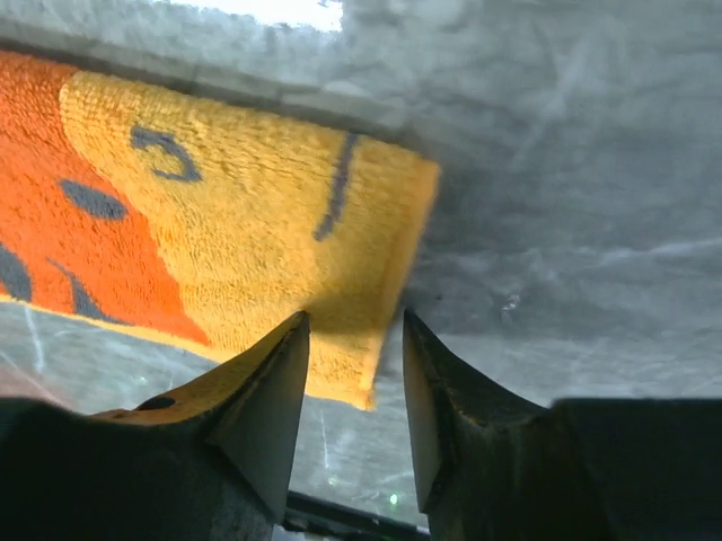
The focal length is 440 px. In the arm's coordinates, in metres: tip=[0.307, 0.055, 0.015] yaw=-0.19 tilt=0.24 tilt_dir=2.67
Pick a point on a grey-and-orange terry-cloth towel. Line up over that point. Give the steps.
Grey-and-orange terry-cloth towel: at (169, 216)
Going straight down, the gripper lands at: (354, 323)
Error right in the picture ≈ -0.052 m
Error up in the picture ≈ 0.039 m
Picture right, in the arm's axes = (cos(yaw), sin(yaw)) = (cos(-0.19), sin(-0.19)) = (0.982, -0.189)
Picture up, in the arm's axes = (-sin(yaw), cos(yaw)) = (0.189, 0.982)
Move = error right × picture right + error up × picture up = -0.052 × (0.982, -0.189) + 0.039 × (0.189, 0.982) = (-0.044, 0.048) m
New position = tip + move = (0.307, 0.055) + (-0.044, 0.048) = (0.263, 0.103) m
Distance to move = √((-0.044)² + 0.048²) = 0.065 m
Lined up before the move (within 0.02 m)? 0.065 ≥ 0.02, so no
